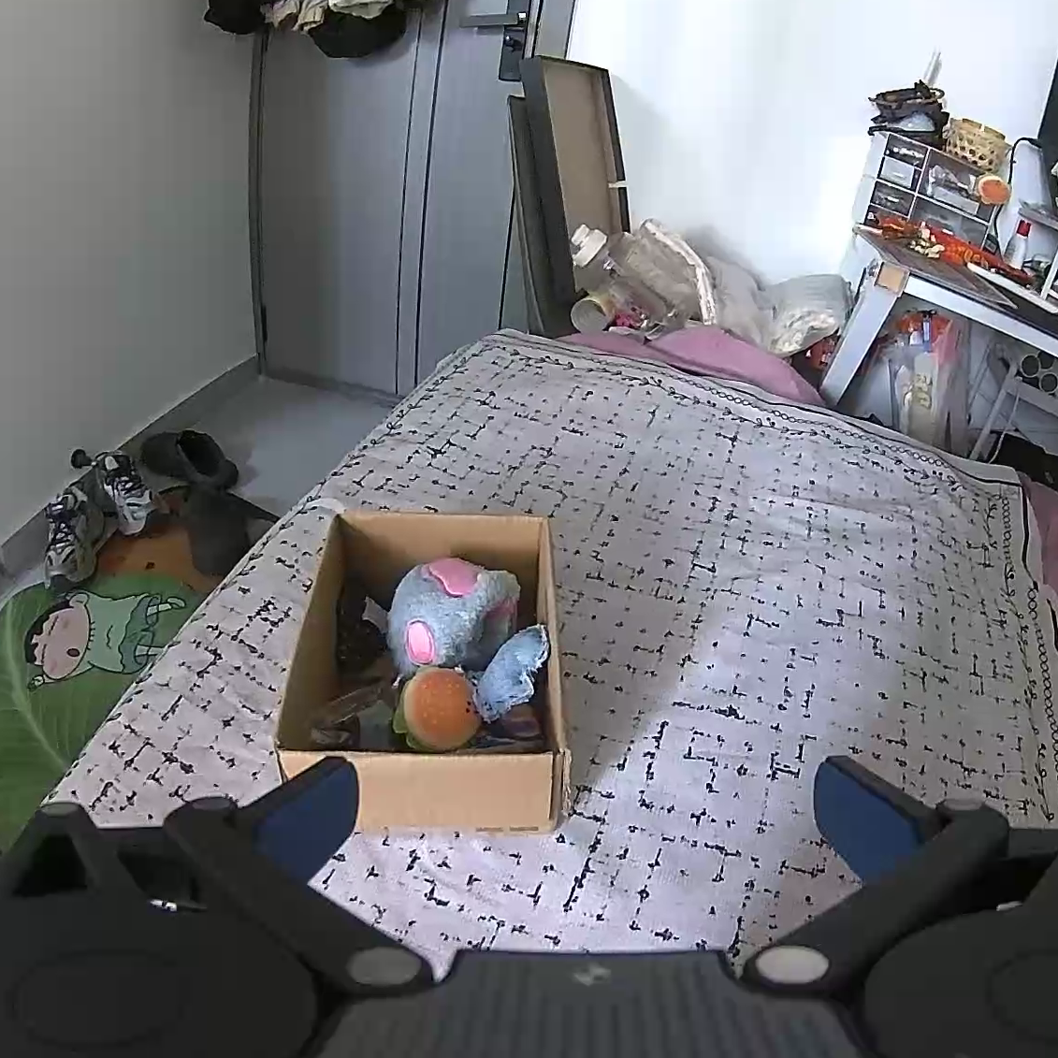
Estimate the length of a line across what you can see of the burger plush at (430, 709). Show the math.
True size ≈ 5.0 cm
Edges: (395, 709), (478, 709)
Apparent size = 478 − 395 = 83 px
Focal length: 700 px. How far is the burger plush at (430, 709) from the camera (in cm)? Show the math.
Depth = focal length × true size ÷ apparent size = 700 × 5.0 ÷ 83 = 42.2 cm
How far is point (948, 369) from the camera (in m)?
1.099
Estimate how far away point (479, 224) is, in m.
1.355
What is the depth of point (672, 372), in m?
0.899
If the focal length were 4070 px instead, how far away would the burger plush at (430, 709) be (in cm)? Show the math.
Depth = focal length × true size ÷ apparent size = 4070 × 5.0 ÷ 83 = 245.2 cm
